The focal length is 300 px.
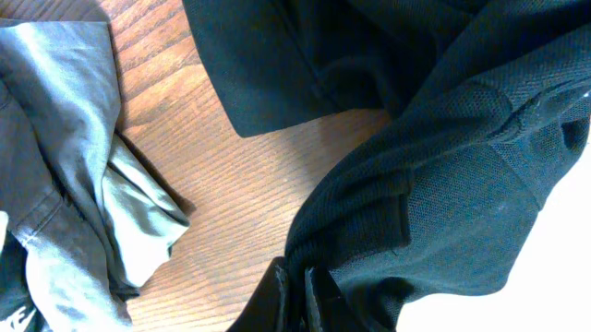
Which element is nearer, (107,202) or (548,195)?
(548,195)

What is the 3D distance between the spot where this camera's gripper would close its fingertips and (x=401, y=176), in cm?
5.0

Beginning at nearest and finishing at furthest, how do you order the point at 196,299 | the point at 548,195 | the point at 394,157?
the point at 394,157 < the point at 548,195 < the point at 196,299

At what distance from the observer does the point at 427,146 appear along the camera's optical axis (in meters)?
0.111

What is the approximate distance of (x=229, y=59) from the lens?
172 mm

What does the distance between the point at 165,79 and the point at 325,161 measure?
119 mm

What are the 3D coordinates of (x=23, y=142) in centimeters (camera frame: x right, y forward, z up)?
(-15.8, 17.1, 1.4)

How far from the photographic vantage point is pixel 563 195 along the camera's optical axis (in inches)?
6.12

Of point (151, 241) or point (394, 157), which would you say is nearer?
point (394, 157)

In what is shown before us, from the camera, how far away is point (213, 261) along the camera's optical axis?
24.0 cm

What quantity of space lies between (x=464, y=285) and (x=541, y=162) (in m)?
0.076

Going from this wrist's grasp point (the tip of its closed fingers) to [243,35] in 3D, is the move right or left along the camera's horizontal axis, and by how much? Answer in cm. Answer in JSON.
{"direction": "left", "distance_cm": 2.9}

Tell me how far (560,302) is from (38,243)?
306mm

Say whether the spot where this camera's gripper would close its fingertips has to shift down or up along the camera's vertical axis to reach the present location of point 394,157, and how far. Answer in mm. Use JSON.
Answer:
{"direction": "up", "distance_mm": 37}

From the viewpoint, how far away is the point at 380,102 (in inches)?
6.24

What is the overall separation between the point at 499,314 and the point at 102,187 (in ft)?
0.898

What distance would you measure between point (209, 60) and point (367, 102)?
0.097m

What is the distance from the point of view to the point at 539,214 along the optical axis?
16.1 cm

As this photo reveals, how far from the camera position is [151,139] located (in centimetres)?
21.8

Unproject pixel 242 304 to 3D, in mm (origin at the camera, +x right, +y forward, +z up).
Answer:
(-46, 247, -115)

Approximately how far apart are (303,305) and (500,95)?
9.9 cm

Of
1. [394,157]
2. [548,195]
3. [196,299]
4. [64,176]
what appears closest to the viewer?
[394,157]

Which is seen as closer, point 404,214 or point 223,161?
point 404,214

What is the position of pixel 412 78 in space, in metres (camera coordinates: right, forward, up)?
(0.057, 0.150, 0.044)

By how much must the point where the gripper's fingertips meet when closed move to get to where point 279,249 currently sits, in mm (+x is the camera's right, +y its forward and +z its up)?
(-13, 123, -27)

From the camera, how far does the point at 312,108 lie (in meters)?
0.170

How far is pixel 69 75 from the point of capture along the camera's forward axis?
0.178 meters
